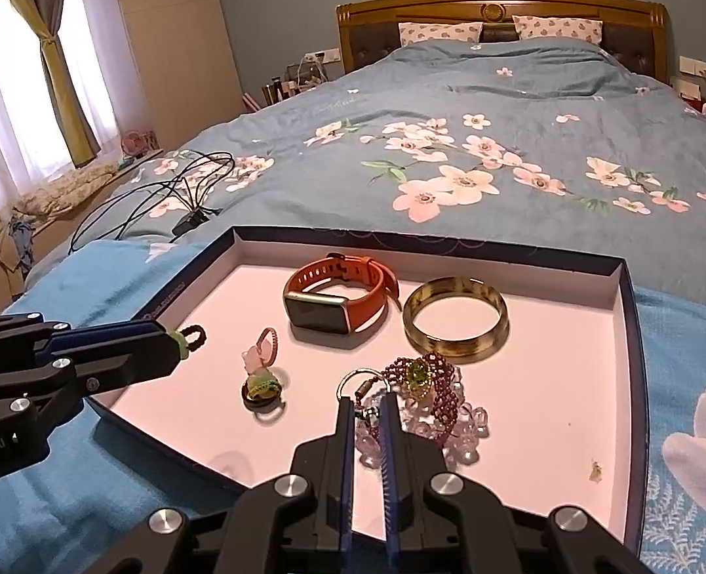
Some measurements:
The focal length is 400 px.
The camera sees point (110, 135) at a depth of 225.6cm.
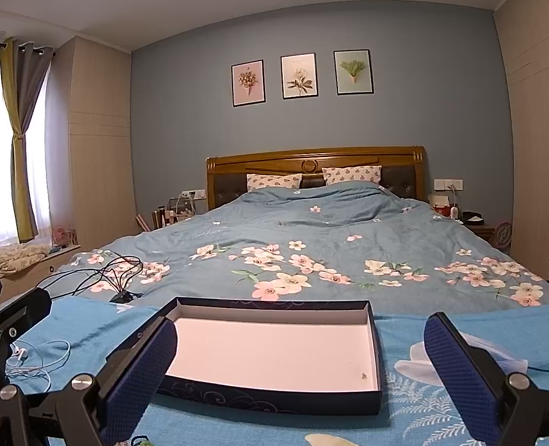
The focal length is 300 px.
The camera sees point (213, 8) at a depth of 215.9cm.
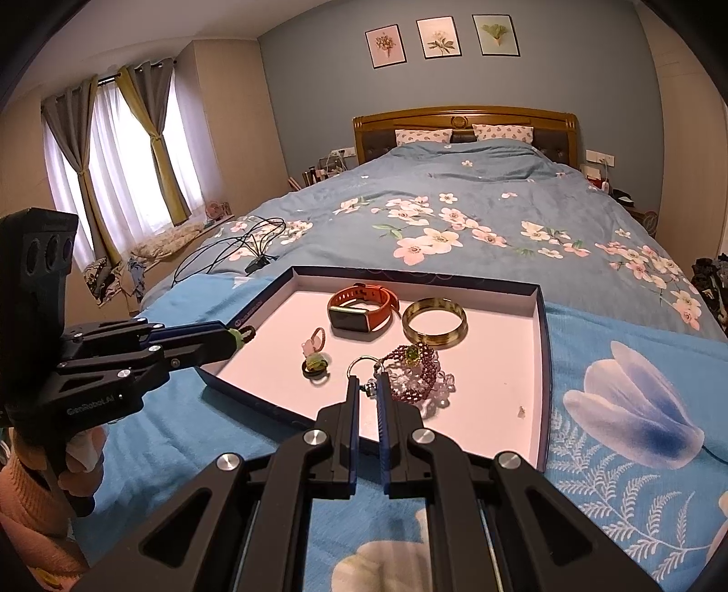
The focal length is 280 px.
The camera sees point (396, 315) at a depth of 28.5cm.
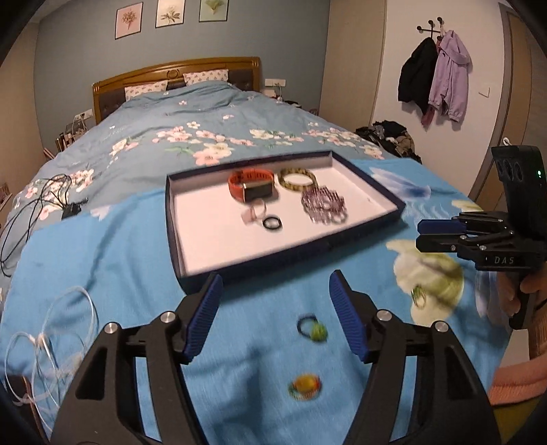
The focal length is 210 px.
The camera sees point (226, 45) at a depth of 157.5cm.
